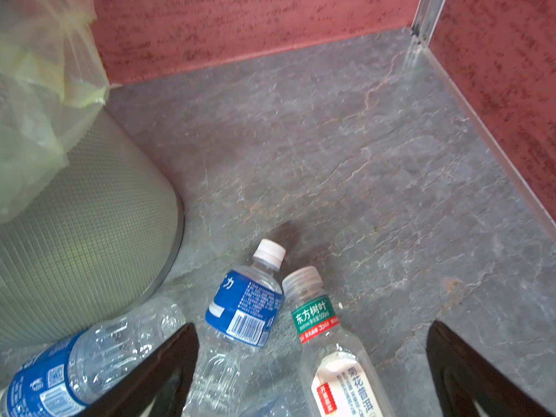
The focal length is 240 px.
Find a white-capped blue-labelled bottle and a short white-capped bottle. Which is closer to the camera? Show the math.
White-capped blue-labelled bottle: pixel (244, 307), depth ≈ 20.9 cm
Short white-capped bottle: pixel (344, 391), depth ≈ 18.1 cm
Compare the depths: 18.1 < 20.9
Closer: short white-capped bottle
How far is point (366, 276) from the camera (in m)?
0.277
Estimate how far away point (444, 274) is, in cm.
27.4
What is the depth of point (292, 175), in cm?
33.8
